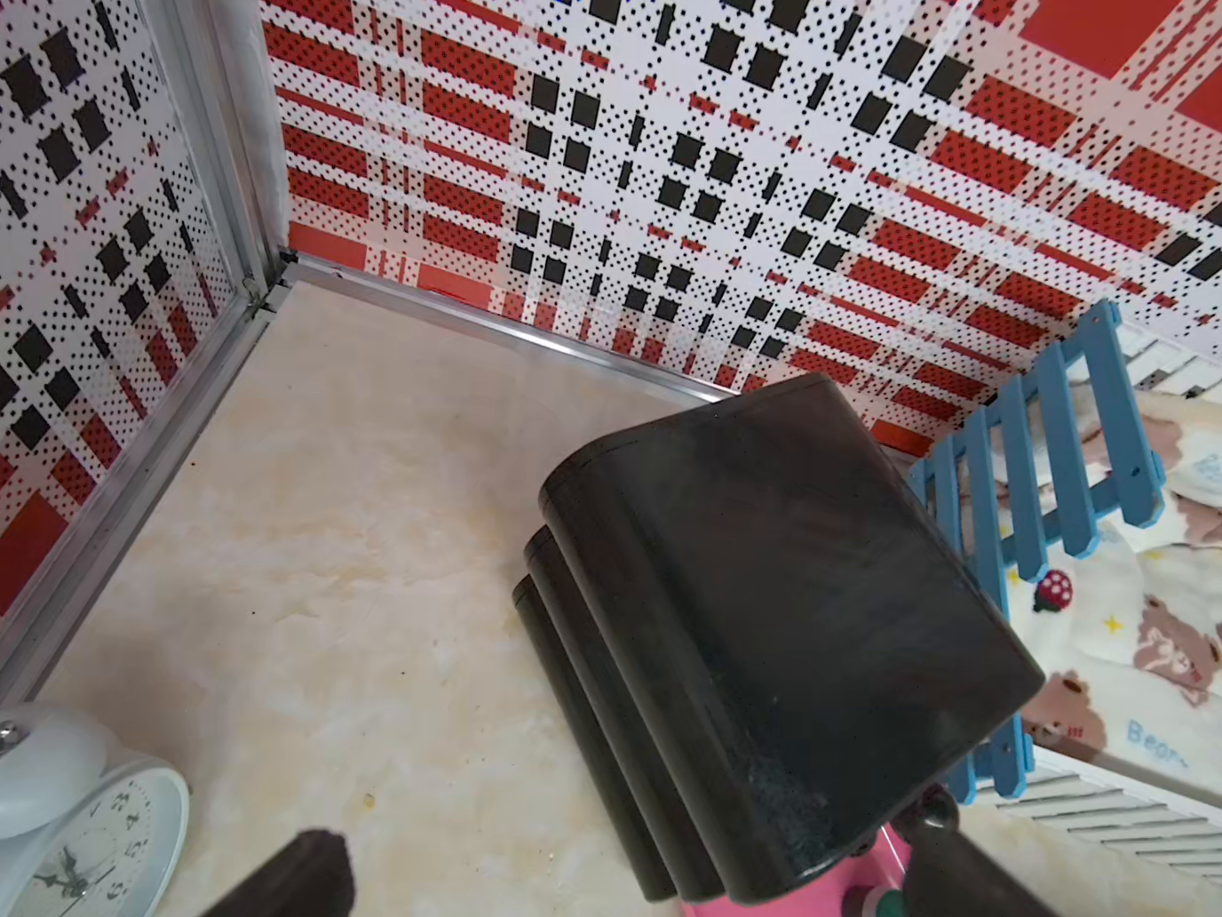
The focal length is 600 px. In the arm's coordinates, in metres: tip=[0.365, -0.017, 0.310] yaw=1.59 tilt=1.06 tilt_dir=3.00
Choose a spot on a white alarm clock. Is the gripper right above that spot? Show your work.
White alarm clock: pixel (0, 882)
Going straight down, the gripper lands at: (478, 915)
Gap right in the picture: about -0.174 m
Gap up in the picture: about 0.006 m
Picture right, in the arm's axes = (cos(yaw), sin(yaw)) = (cos(1.59), sin(1.59)) = (-0.019, 1.000)
Picture up, in the arm's axes = (-sin(yaw), cos(yaw)) = (-1.000, -0.019)
Move = gap right * picture right + gap up * picture up = -0.174 * (-0.019, 1.000) + 0.006 * (-1.000, -0.019) = (-0.003, -0.174) m
Goal = tip + move = (0.365, -0.017) + (-0.003, -0.174) = (0.362, -0.191) m
Distance to move = sqrt((-0.003)^2 + (-0.174)^2) = 0.174 m
Lined up (within 0.02 m)? 0.174 >= 0.02, so no
